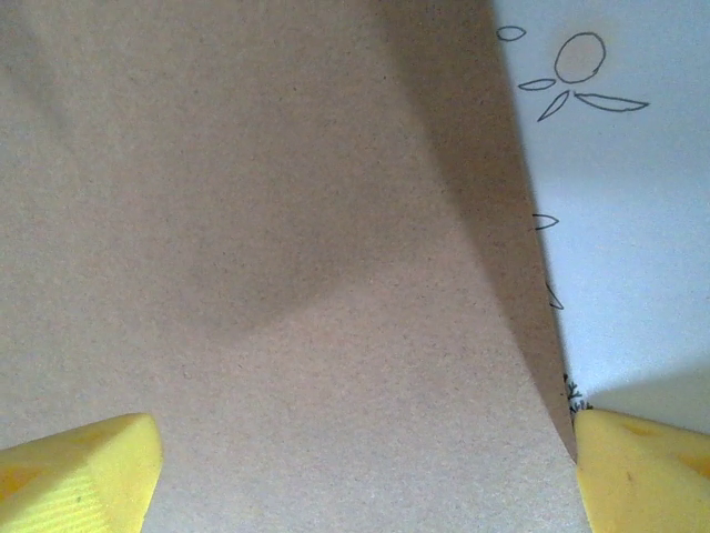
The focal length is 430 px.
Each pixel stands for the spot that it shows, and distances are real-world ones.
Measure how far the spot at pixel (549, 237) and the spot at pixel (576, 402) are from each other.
36 millimeters
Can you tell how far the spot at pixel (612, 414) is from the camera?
84 millimeters
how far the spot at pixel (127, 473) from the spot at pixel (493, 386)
80 millimeters
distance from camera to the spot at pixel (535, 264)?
90 millimeters
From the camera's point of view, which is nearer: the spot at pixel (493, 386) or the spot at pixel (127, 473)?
The spot at pixel (127, 473)
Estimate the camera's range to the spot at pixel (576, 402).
91 millimeters
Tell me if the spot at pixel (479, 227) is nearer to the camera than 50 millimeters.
No
